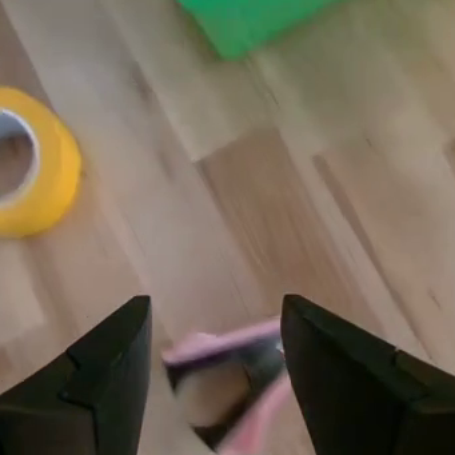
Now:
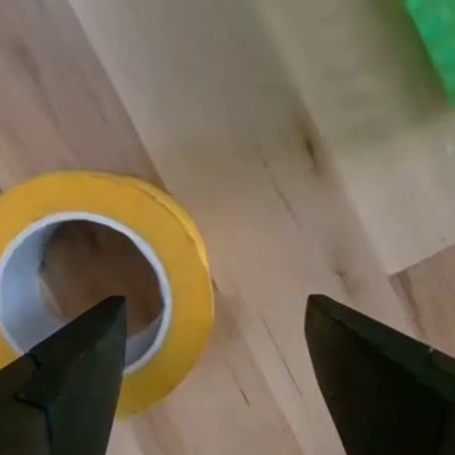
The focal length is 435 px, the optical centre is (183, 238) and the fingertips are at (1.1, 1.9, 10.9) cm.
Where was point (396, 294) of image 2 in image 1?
[199, 173]
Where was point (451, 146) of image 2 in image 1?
[227, 83]
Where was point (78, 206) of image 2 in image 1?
out of view
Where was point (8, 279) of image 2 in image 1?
out of view
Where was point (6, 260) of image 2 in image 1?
out of view
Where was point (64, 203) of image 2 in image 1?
out of view
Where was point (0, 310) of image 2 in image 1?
out of view
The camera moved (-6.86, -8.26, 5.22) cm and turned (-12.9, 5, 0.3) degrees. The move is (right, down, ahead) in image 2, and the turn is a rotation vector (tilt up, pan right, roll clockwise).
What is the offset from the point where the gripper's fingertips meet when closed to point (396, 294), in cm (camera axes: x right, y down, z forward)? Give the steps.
In image 1: (199, 173)
Lens distortion: small
Without the rotation = (199, 173) rotated by (12.9, -5, -0.3) degrees = (160, 67)
Disparity in x = 160 - 396 = -236 px
Pixels from centre = 160 - 183 = -23 px
Depth = (focal length · move right - pixels from centre · move ahead) / disparity = (435 · (-6.86) - (-23) · 5.22) / (-236) = (-2984.1 - (-120.06)) / (-236) = -2864.04 / (-236) = 12.1 cm
Right of the camera = (x - centre x) · depth / focal length = (396 - 183) · 12.1 / 435 = 5.9 cm
Down from the camera = (y - centre y) · depth / focal length = (294 - 238) · 12.1 / 435 = 1.6 cm
Offset = (right, down, depth) - fingertips = (5.9, 1.6, 12.1) - (1.1, 1.9, 10.9) = (4.8, -0.3, 1.2) cm
If I closed now, would that point be between the fingertips? maybe
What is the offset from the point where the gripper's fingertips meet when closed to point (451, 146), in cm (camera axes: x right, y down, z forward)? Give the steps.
In image 1: (227, 83)
Lens distortion: small
Without the rotation = (227, 83) rotated by (12.9, -5, -0.3) degrees = (190, -38)
Disparity in x = 190 - 451 = -261 px
Pixels from centre = 190 - 183 = 7 px
Depth = (focal length · move right - pixels from centre · move ahead) / disparity = (435 · (-6.86) - 7 · 5.22) / (-261) = (-2984.1 - 36.54) / (-261) = -3020.64 / (-261) = 11.6 cm
Right of the camera = (x - centre x) · depth / focal length = (451 - 183) · 11.6 / 435 = 7.1 cm
Down from the camera = (y - centre y) · depth / focal length = (146 - 238) · 11.6 / 435 = -2.5 cm
Offset = (right, down, depth) - fingertips = (7.1, -2.5, 11.6) - (1.1, 1.9, 10.9) = (6.0, -4.4, 0.7) cm
If I closed now, would that point be between the fingertips? no
